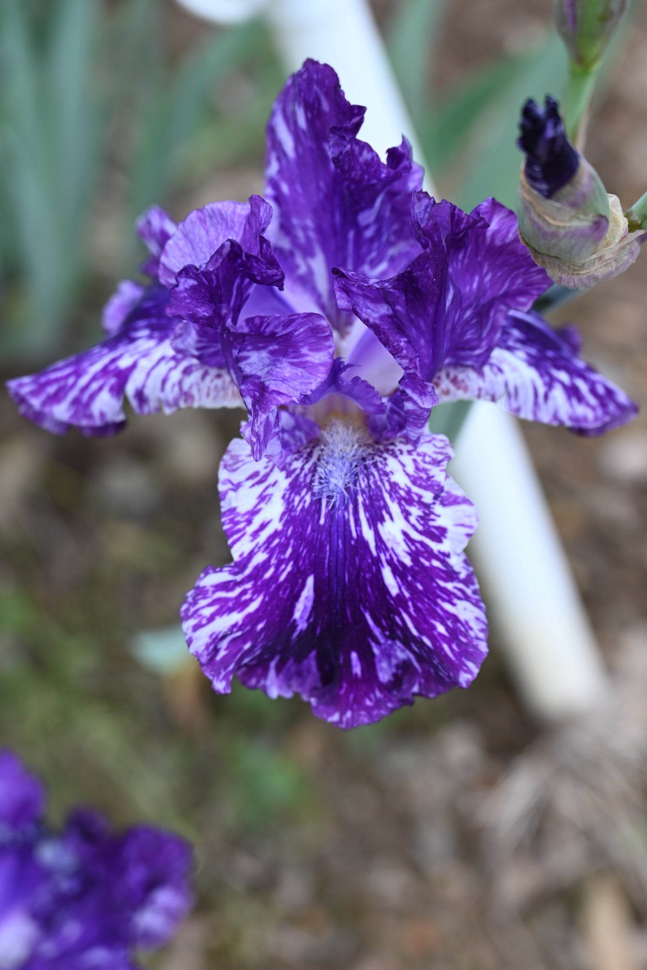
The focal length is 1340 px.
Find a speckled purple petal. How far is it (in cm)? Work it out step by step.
Position in the image: (342, 576)
Edges: (203, 666), (464, 501)
Span in the image = sqrt((464 - 203)^2 + (666 - 501)^2) = 309 px
True span ≈ 6.7 cm
Depth = focal length * true span / span in the image = 1340 * 6.7 / 309 = 29.1 cm
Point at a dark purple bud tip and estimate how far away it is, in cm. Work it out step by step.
Position in the image: (546, 148)
Edges: (533, 101), (554, 194)
Span in the image = sqrt((554 - 533)^2 + (194 - 101)^2) = 95 px
True span ≈ 1.8 cm
Depth = focal length * true span / span in the image = 1340 * 1.8 / 95 = 25.4 cm
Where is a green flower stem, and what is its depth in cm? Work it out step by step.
Position in the image: (579, 100)
Edges: (575, 146), (582, 67)
Span in the image = sqrt((582 - 575)^2 + (146 - 67)^2) = 79 px
True span ≈ 1.8 cm
Depth = focal length * true span / span in the image = 1340 * 1.8 / 79 = 30.5 cm
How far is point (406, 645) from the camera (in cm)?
28.5
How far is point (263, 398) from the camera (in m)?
0.291
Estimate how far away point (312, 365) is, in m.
0.296
